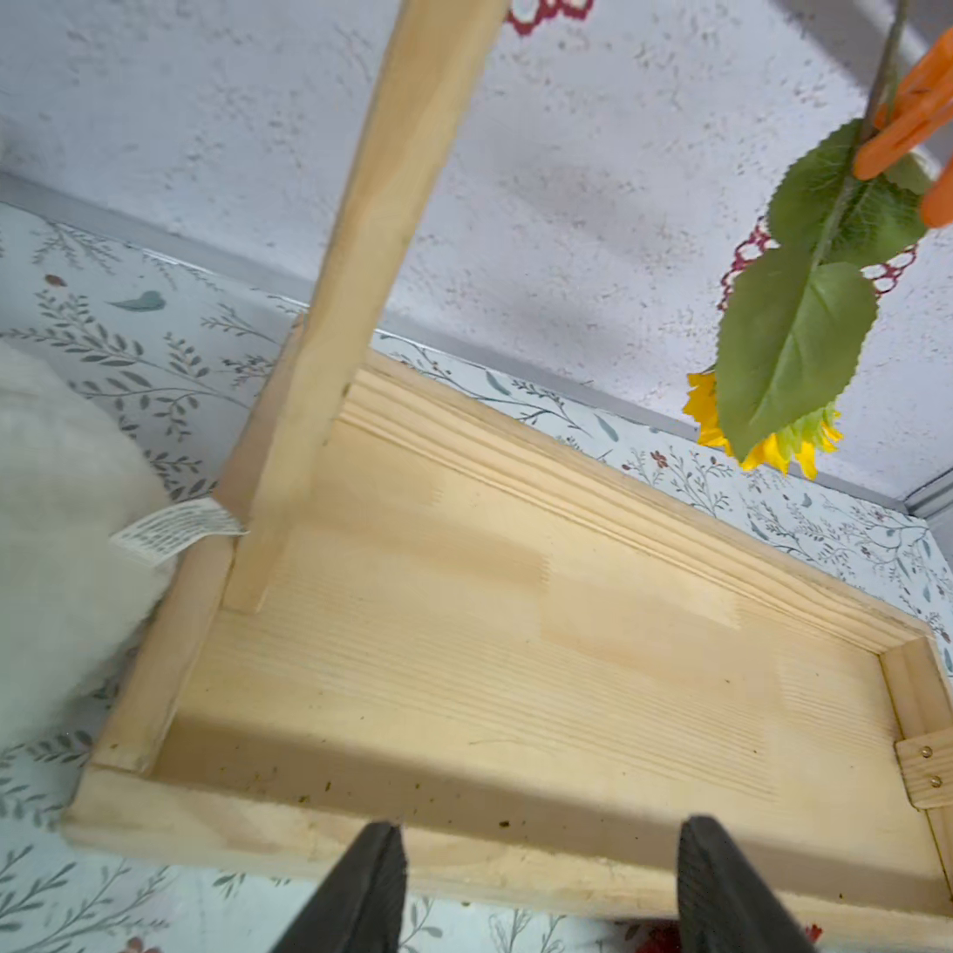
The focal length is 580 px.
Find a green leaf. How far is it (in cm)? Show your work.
Position in the image: (797, 321)
Endpoints: (719, 332), (847, 383)
Apparent size = √((847 - 719)² + (383 - 332)²) = 138 px
True size ≈ 5.7 cm
Distance from the camera = focal length · true size / apparent size = 580 · 5.7 / 138 = 24.0 cm
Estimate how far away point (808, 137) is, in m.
0.41
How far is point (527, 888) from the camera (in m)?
0.23
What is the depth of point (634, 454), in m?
0.51
